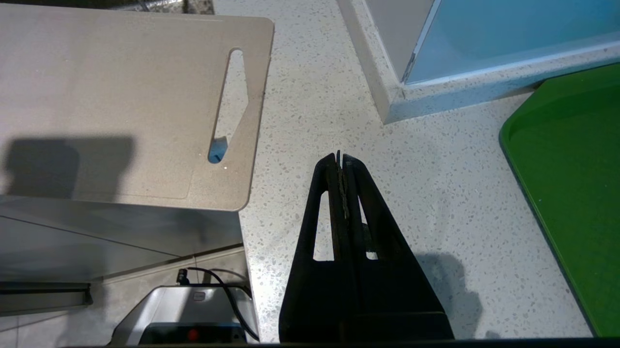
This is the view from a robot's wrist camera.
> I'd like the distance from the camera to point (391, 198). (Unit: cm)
30.1 cm.
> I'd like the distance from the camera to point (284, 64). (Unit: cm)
35.5 cm.
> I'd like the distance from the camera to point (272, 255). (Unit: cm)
28.8 cm.
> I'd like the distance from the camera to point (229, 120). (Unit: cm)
33.4 cm.
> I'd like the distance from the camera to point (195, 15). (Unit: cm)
38.2 cm.
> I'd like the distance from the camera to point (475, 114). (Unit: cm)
32.7 cm.
